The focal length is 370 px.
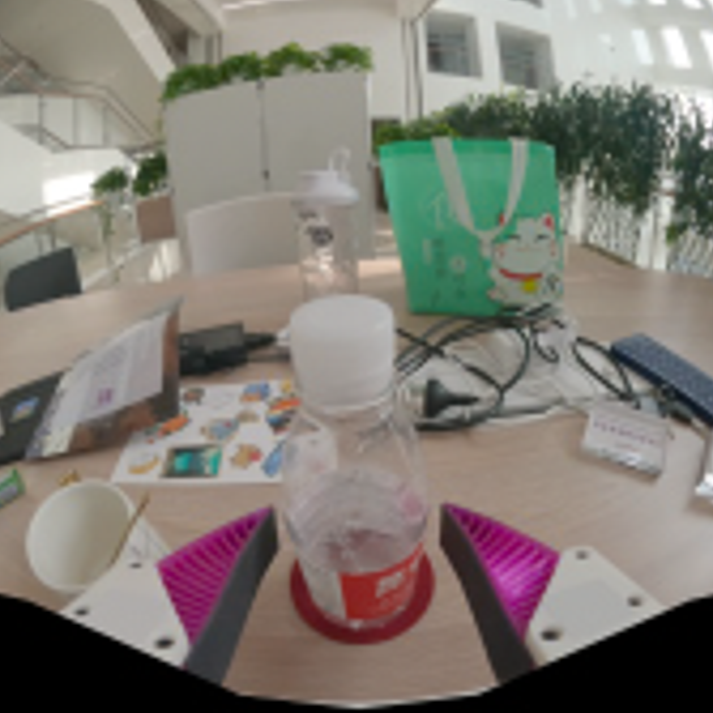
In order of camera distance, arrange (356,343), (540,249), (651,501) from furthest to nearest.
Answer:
(540,249) → (651,501) → (356,343)

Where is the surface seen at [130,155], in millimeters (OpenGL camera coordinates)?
(-3479, 3122, -4291)

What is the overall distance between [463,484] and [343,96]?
108.03 inches

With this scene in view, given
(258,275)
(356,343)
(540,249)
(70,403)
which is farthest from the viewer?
(258,275)

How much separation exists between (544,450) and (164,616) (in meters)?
0.309

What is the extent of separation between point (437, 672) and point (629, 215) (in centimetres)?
303.8

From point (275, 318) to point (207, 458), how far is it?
303 mm

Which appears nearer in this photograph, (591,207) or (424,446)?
(424,446)

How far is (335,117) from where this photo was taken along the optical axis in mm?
2260

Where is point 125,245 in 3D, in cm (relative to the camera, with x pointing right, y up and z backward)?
(-226.3, 110.9, -303.6)

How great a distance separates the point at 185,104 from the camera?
2.019m

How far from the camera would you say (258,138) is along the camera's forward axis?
2.267 metres

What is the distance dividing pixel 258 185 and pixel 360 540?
2761 mm

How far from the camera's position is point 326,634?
16.7 cm

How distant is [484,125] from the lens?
338.9cm

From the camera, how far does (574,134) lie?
224.8 cm

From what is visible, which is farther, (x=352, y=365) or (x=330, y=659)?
(x=330, y=659)

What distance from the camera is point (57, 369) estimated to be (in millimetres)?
456

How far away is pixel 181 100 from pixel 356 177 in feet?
4.885

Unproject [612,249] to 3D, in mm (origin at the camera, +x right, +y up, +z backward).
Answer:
(2035, 873, -2362)

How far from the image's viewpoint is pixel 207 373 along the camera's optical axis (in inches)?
16.61

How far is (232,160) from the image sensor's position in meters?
2.316

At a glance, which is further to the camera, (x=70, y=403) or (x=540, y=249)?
(x=540, y=249)
